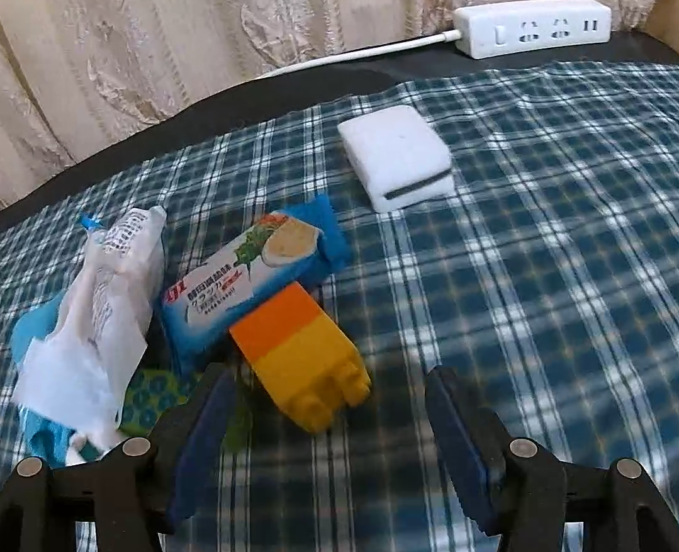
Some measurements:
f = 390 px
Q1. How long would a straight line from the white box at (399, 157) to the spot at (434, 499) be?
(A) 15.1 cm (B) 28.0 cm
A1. (A)

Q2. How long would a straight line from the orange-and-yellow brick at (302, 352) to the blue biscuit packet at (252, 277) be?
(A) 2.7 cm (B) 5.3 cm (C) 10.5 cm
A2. (B)

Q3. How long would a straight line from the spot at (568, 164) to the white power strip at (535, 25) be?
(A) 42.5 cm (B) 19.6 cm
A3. (B)

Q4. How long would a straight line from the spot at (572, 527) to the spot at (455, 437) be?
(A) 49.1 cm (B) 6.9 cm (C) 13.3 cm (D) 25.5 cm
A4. (B)

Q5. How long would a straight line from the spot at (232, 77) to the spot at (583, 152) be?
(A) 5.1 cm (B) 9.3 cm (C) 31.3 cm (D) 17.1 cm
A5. (C)

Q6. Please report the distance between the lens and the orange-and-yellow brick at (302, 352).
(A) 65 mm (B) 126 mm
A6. (B)

